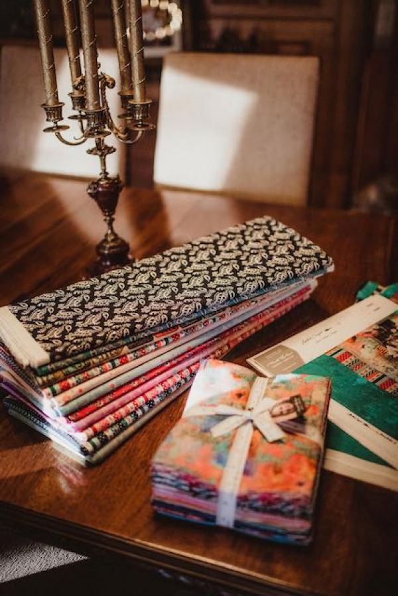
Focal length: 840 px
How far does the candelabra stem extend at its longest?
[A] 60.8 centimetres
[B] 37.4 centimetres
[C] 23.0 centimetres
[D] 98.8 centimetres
C
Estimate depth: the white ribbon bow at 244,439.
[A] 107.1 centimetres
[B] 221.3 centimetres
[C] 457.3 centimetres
A
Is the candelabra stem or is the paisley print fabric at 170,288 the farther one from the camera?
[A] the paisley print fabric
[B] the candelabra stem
B
